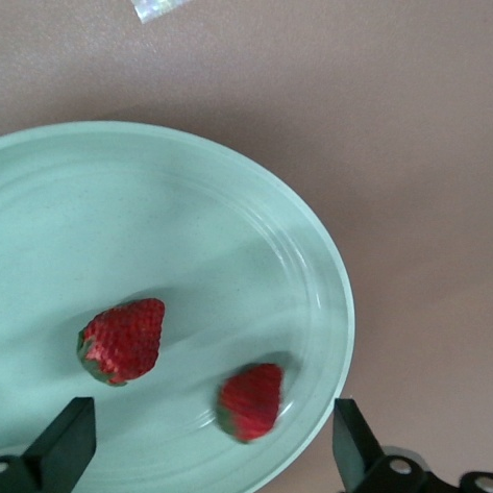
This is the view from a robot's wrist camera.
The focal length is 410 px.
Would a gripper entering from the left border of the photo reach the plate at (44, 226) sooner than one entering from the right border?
yes
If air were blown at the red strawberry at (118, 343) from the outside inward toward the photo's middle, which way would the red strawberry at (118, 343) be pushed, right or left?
right
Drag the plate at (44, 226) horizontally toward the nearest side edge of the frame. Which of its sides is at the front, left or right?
left
